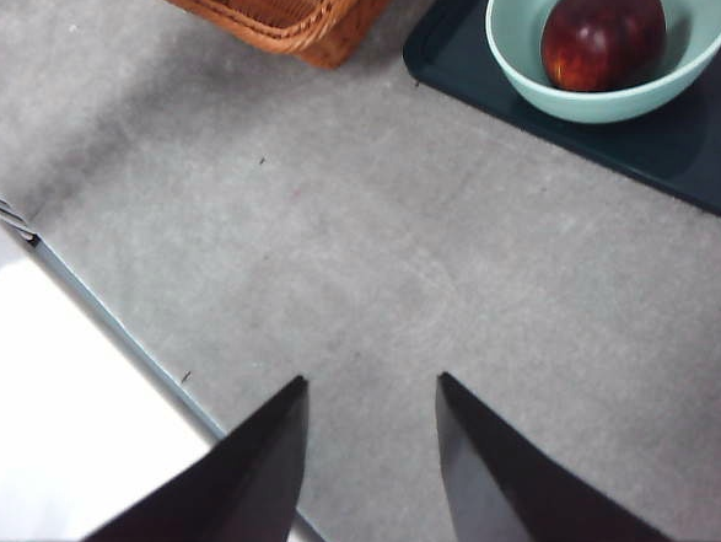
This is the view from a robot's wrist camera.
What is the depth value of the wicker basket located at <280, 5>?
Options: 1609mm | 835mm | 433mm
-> 433mm
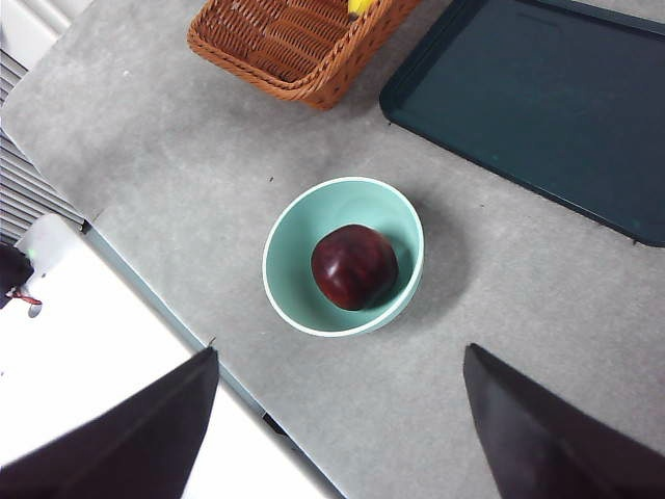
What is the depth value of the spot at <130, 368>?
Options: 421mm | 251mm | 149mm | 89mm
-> 421mm
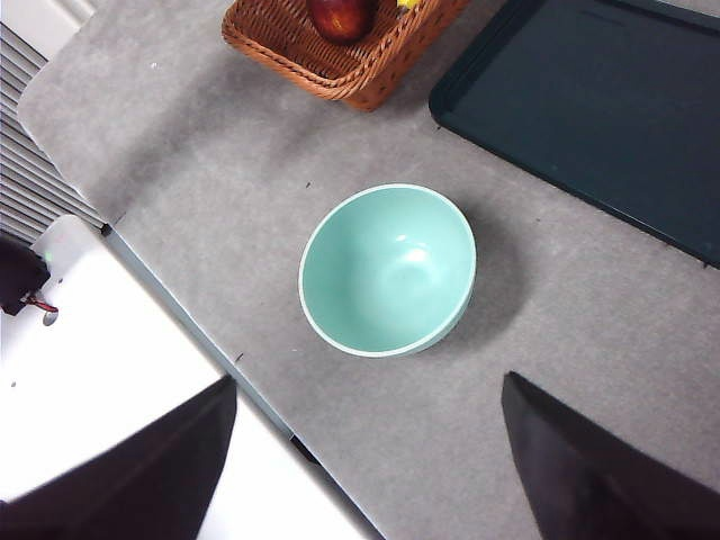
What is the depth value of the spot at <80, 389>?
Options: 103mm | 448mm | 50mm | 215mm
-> 448mm
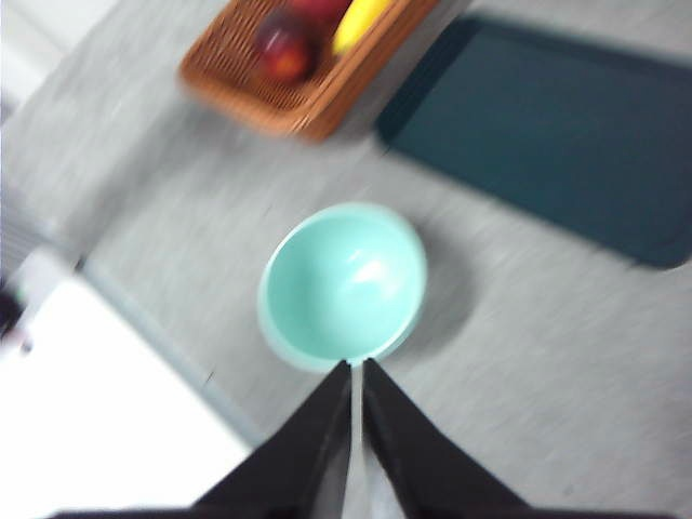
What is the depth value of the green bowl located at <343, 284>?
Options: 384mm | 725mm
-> 384mm
